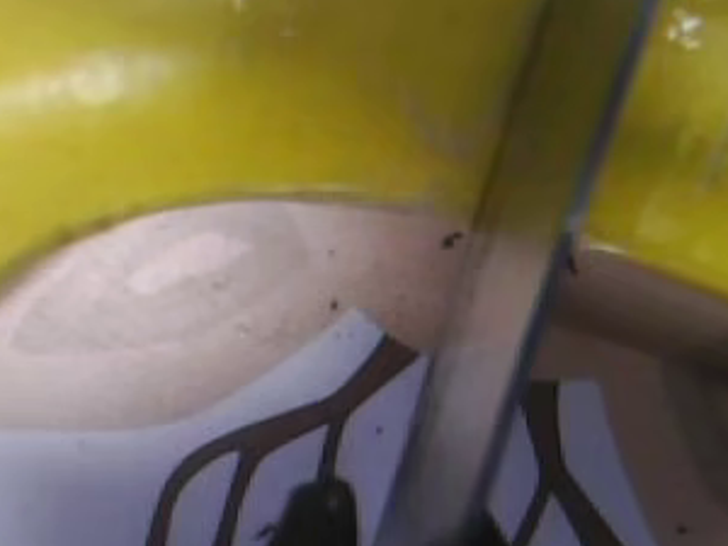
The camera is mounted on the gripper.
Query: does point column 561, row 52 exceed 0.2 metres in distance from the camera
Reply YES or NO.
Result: NO
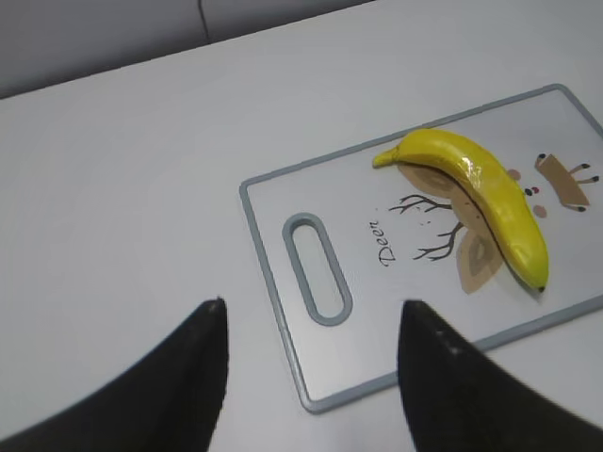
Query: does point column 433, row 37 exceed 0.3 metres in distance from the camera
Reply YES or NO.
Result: YES
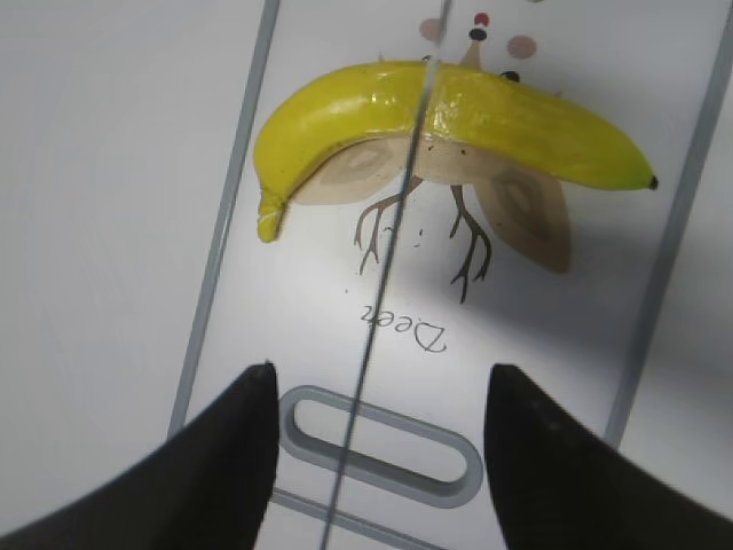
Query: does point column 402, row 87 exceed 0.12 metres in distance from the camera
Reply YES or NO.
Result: YES
